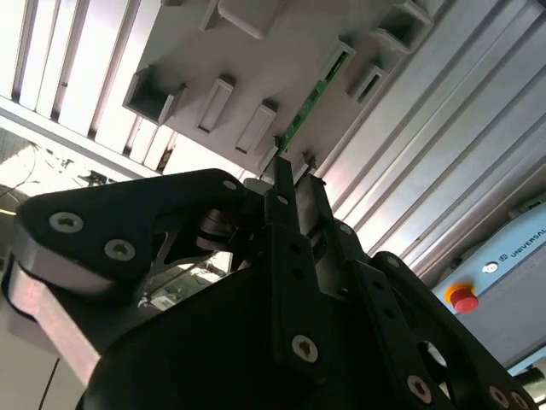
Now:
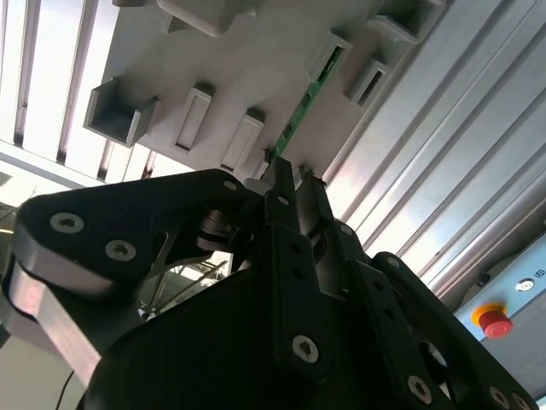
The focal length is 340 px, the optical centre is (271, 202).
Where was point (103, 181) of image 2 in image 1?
[128, 157]
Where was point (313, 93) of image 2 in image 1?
[320, 89]
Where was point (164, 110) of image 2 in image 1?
[190, 96]
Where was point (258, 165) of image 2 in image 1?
[267, 150]
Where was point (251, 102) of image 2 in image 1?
[266, 93]
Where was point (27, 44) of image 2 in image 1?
[75, 31]
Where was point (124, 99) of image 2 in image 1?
[156, 84]
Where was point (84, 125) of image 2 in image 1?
[123, 105]
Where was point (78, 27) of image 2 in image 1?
[121, 19]
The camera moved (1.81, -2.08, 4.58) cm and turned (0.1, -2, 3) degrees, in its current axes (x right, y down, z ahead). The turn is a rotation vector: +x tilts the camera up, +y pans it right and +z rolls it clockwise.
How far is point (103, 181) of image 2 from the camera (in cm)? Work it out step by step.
Same point in image 1: (128, 157)
Lens distortion: small
With the camera's turn undone = (128, 157) rotated by (-0.1, 2, -3) degrees = (140, 165)
Parallax in x = 140 - 103 = 37 px
Pixels from centre = 140 - 271 = -131 px
Depth = (focal length * move right - pixels from centre * move ahead) / parallax = (340 * 1.81 - (-131) * 4.58) / 37 = (615.4 - (-599.98)) / 37 = 1215.38 / 37 = 32.8 cm
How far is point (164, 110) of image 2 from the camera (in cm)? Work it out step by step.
Same point in image 1: (190, 96)
Lens distortion: small
With the camera's turn undone = (190, 96) rotated by (-0.1, 2, -3) degrees = (197, 102)
Parallax in x = 197 - 164 = 33 px
Pixels from centre = 197 - 271 = -74 px
Depth = (focal length * move right - pixels from centre * move ahead) / parallax = (340 * 1.81 - (-74) * 4.58) / 33 = (615.4 - (-338.92)) / 33 = 954.32 / 33 = 28.9 cm
